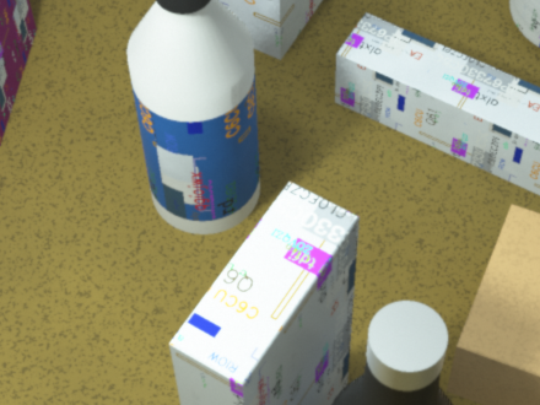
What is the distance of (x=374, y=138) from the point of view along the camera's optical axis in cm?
82.9

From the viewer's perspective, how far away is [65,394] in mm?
738

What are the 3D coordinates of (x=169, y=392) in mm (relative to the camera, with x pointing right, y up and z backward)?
(-56, -107, -737)

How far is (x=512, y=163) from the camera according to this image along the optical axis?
31.21 inches

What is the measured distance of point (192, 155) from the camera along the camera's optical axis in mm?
723

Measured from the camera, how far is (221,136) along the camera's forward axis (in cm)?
71.4

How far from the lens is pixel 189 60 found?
67.0 cm

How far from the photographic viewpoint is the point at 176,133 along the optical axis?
707 millimetres

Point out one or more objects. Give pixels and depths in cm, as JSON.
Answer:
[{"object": "box", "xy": [485, 117], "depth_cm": 77.4}]

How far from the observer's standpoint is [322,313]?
59.9 centimetres
